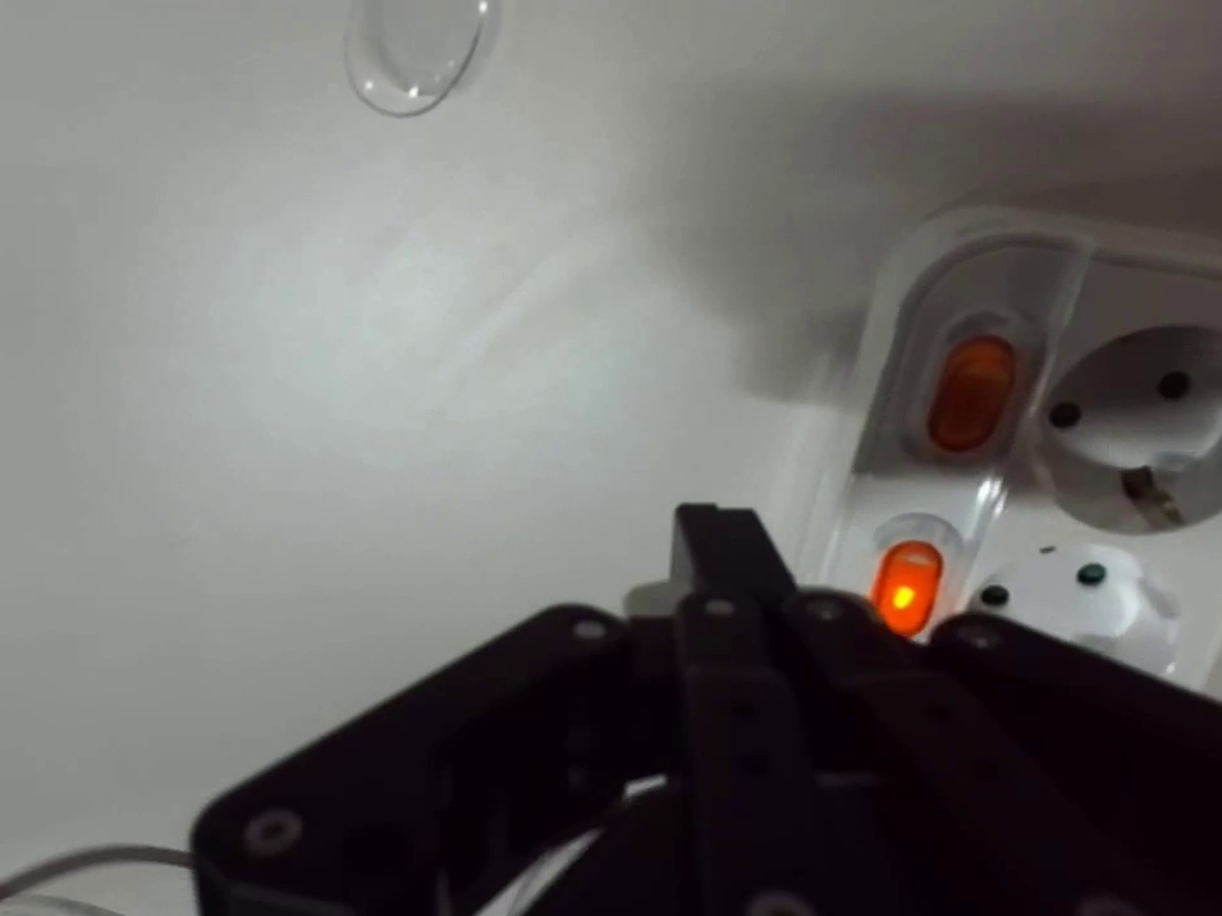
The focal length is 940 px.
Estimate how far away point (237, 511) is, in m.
0.267
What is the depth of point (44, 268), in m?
0.246
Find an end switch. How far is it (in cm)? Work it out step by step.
Location: (973, 393)
Opposite edges: (953, 453), (991, 335)
Size in pixels = √((991 − 953)² + (453 − 335)²) = 124 px
Physical size ≈ 2.4 cm
Depth = focal length × physical size ÷ size in pixels = 940 × 2.4 ÷ 124 = 18.2 cm
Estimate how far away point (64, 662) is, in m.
0.310
